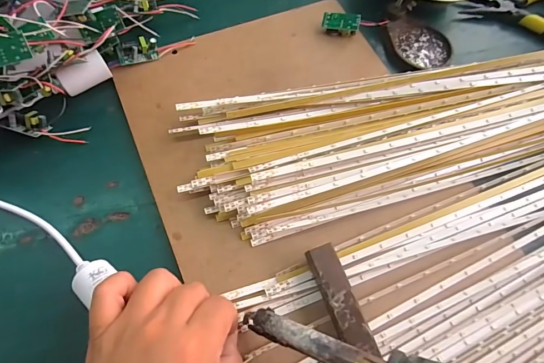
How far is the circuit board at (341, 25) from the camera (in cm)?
37.3
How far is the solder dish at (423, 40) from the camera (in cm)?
37.5
